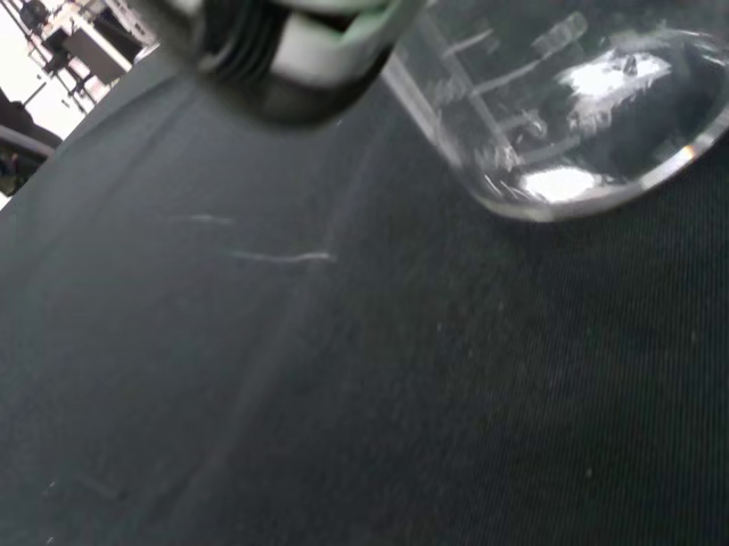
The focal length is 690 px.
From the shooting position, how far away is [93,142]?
0.57m

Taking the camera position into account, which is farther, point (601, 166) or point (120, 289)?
point (120, 289)

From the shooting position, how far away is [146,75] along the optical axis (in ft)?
2.10

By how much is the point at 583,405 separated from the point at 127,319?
196mm

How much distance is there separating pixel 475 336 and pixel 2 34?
11.872ft

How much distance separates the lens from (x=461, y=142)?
0.638 ft

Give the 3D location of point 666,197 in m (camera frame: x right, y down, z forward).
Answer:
(0.057, -0.015, 0.134)

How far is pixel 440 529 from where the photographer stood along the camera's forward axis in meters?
0.12

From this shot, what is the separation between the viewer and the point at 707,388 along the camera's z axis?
103mm

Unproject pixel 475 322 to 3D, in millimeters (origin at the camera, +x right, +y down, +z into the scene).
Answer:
(22, 10, 143)

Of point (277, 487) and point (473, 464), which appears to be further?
point (277, 487)

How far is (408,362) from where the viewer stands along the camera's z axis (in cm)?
14.8

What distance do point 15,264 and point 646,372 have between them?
1.391ft

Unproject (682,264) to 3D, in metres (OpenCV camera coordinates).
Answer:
(0.054, -0.002, 0.121)

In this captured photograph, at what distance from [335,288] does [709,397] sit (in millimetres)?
103

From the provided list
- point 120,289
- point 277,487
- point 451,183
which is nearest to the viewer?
point 277,487

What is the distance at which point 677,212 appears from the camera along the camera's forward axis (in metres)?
0.13

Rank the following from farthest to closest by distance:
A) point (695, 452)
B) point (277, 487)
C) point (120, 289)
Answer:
point (120, 289)
point (277, 487)
point (695, 452)

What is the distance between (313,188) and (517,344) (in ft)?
0.41

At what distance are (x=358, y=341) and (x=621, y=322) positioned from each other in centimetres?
6.4

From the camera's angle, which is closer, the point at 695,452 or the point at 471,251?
the point at 695,452

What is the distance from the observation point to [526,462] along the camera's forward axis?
11.4cm

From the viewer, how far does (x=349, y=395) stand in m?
0.15
